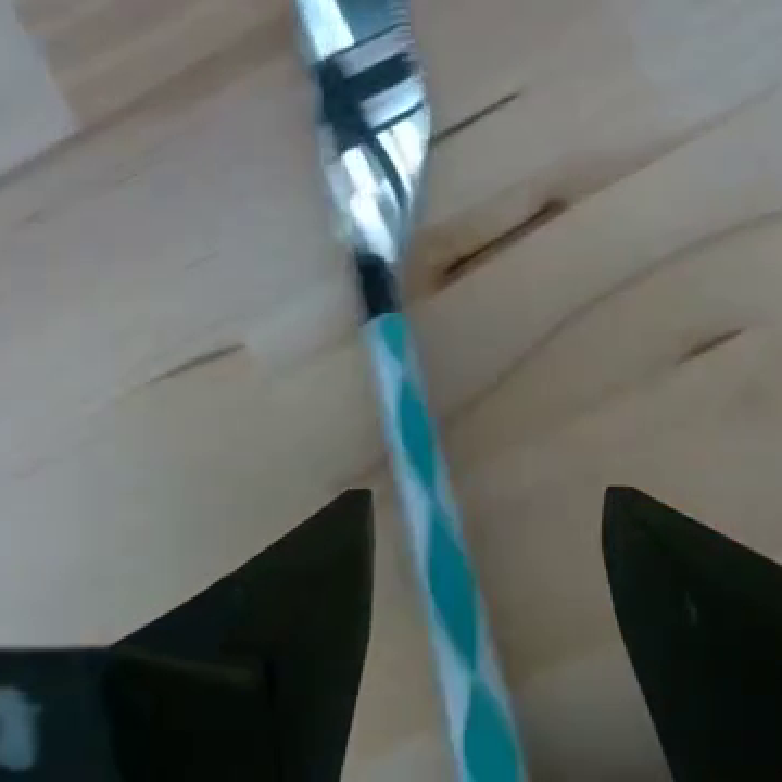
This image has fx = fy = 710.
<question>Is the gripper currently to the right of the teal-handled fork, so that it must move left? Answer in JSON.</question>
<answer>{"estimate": true}</answer>
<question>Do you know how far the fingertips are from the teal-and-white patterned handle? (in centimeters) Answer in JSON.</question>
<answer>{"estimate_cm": 4.0}</answer>
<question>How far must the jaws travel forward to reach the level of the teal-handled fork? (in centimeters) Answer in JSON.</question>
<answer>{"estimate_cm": 3.6}</answer>
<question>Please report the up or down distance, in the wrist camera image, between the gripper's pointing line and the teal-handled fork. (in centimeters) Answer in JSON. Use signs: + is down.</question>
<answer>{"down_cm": -7.2}</answer>
